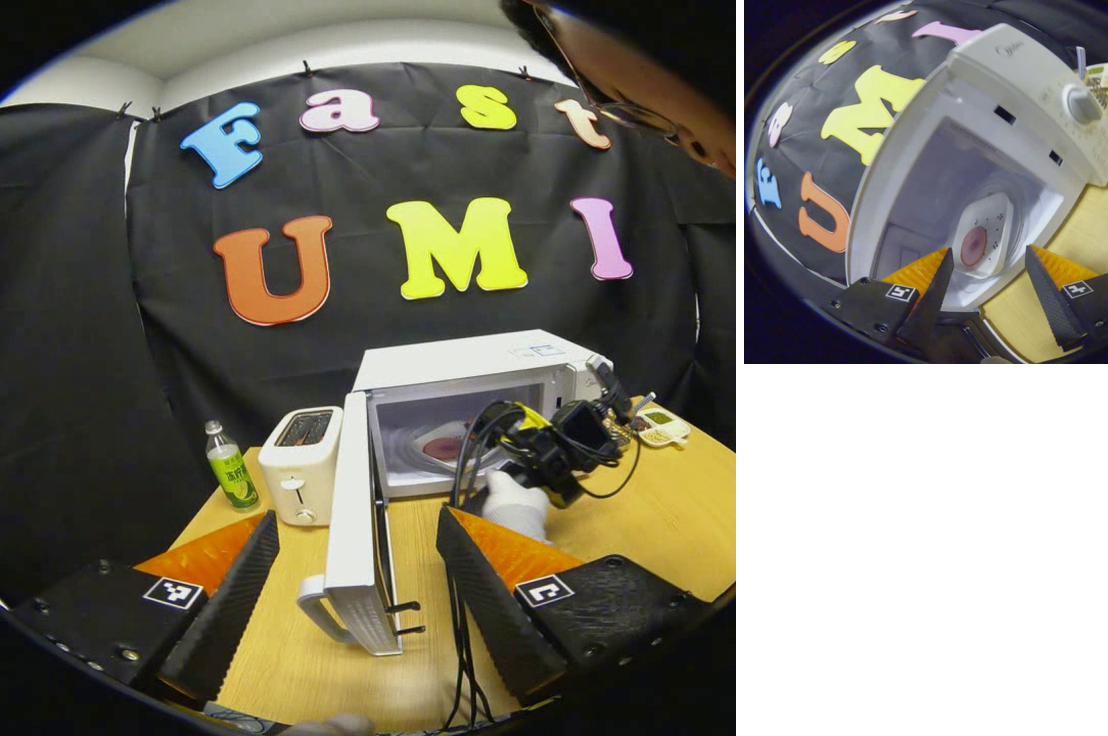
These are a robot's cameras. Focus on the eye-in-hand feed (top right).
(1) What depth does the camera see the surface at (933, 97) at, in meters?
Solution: About 0.11 m
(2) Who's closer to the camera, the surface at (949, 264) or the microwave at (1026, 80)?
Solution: The microwave at (1026, 80)
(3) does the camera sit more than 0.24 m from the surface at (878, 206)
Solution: No
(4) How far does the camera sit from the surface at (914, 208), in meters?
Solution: About 0.46 m
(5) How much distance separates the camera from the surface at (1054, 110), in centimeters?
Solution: About 9 cm
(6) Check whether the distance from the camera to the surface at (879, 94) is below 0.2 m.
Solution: No
